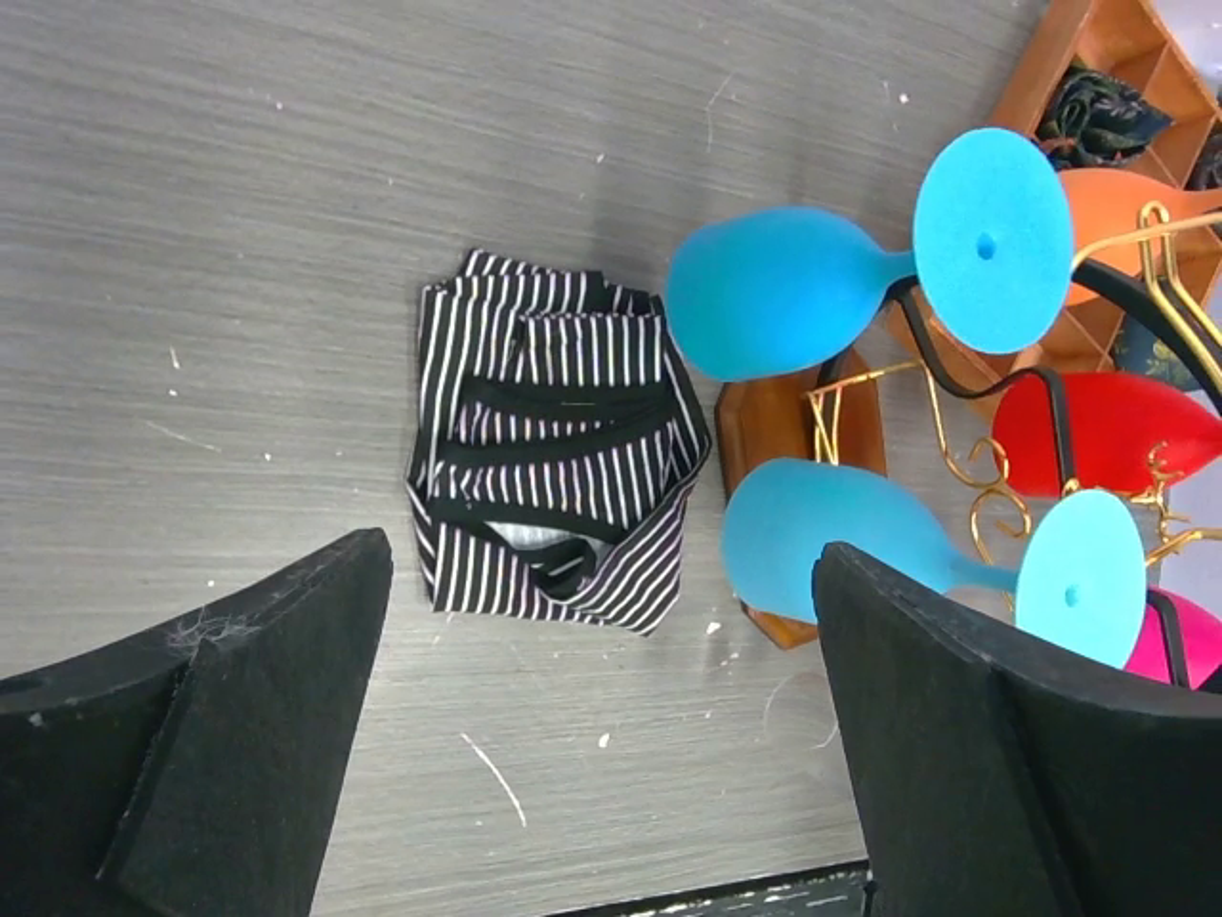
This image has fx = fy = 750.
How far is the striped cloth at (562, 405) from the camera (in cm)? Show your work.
Physical span ~ 21.0 cm
Edges: (539, 619), (577, 274)
Span in pixels = sqrt((577 - 539)**2 + (619 - 274)**2) = 347 px
Distance from the camera = focal length * physical span / span in pixels = 750 * 21.0 / 347 = 45.4 cm
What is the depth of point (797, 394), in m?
0.514
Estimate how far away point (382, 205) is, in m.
0.418
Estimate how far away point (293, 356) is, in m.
0.404
